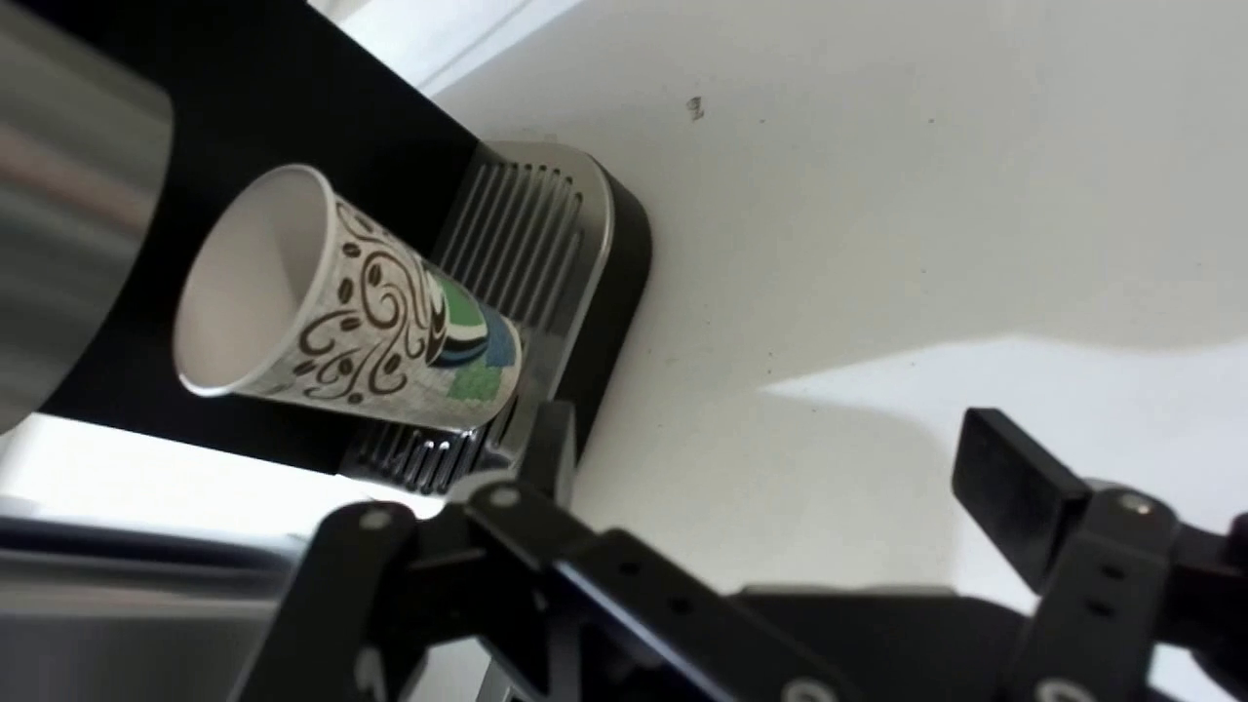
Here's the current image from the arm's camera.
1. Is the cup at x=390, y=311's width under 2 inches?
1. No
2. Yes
1. No
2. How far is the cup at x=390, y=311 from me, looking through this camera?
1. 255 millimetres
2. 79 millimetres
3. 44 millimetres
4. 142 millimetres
1. 255 millimetres
